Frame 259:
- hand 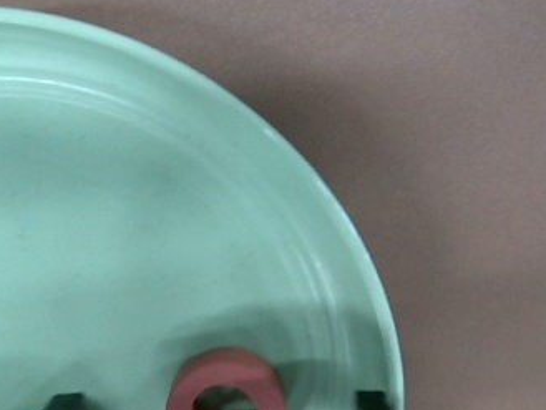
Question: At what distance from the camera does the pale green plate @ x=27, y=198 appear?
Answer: approx. 16.3 cm

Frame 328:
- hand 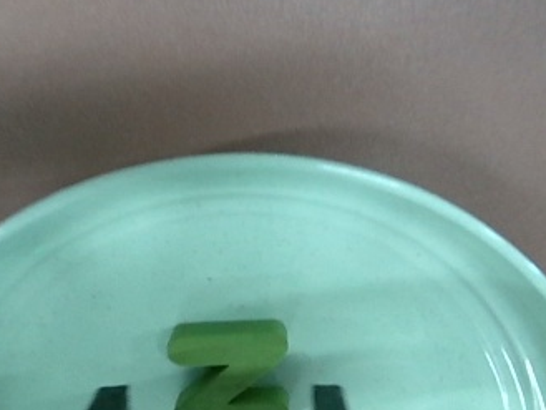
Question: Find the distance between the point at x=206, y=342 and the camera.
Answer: approx. 16.9 cm

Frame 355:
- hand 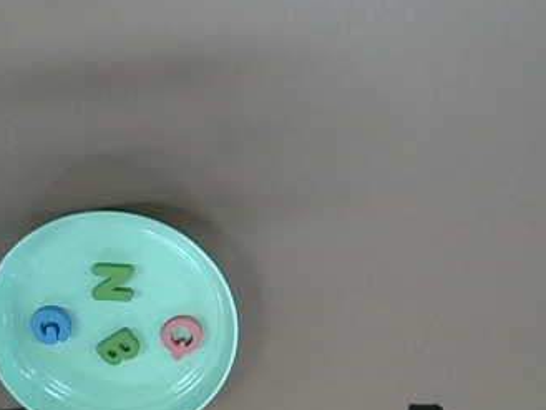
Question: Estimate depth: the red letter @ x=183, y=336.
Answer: approx. 53.0 cm

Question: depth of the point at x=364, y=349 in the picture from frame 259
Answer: approx. 16.1 cm

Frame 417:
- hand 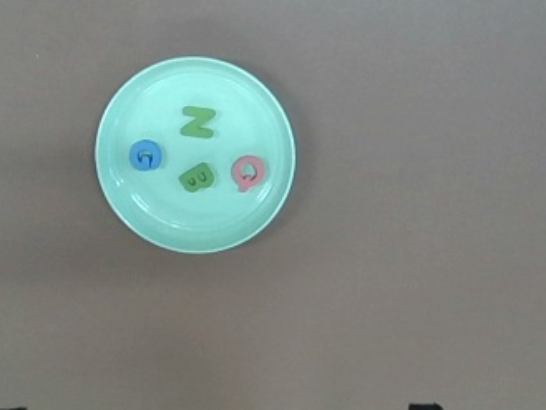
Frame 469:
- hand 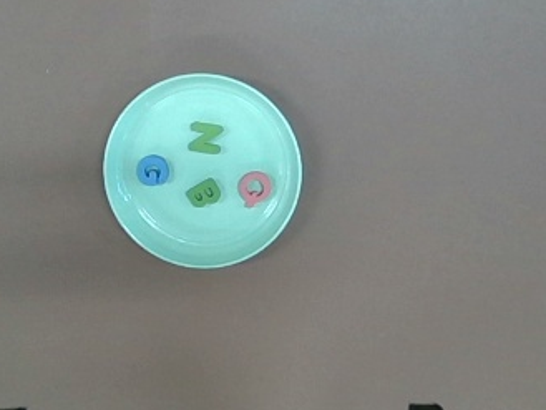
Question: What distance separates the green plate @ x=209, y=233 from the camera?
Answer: approx. 67.6 cm

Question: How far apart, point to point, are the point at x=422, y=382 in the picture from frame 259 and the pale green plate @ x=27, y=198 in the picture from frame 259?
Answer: approx. 11.9 cm

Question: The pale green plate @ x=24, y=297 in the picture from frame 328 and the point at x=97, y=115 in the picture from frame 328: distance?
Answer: approx. 5.1 cm

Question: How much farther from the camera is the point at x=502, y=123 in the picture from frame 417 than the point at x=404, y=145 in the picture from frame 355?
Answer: 15.5 cm

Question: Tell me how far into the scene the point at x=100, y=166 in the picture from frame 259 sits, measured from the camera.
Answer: approx. 16.1 cm

